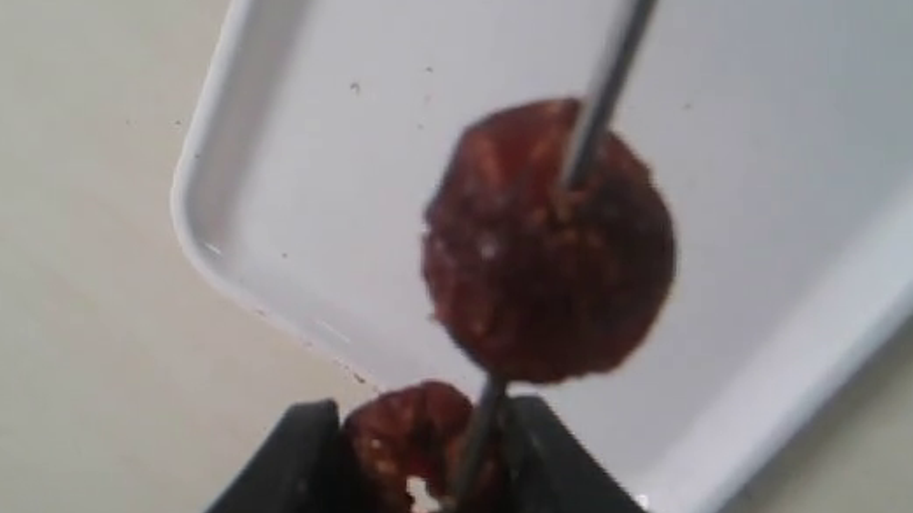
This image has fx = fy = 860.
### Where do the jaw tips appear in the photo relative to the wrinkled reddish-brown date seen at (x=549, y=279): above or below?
below

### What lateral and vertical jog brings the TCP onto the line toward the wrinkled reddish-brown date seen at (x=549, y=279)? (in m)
0.012 m right, 0.038 m up

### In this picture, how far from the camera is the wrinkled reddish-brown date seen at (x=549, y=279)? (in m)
0.084 m

